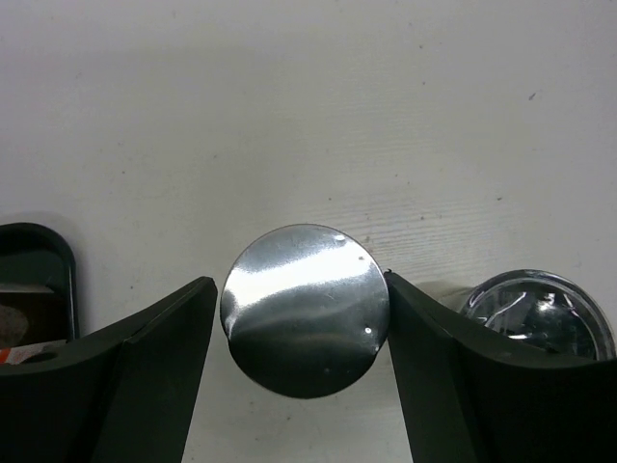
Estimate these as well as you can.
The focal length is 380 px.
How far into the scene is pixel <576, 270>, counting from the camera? 27.7 cm
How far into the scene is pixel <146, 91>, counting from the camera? 29.9 cm
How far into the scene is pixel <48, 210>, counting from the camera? 28.2 cm
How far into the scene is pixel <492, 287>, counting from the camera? 14.6 cm
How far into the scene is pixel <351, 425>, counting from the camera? 25.9 cm
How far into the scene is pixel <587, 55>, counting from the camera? 30.6 cm
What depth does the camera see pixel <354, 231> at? 28.1 cm
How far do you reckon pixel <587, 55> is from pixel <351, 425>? 34.5 cm
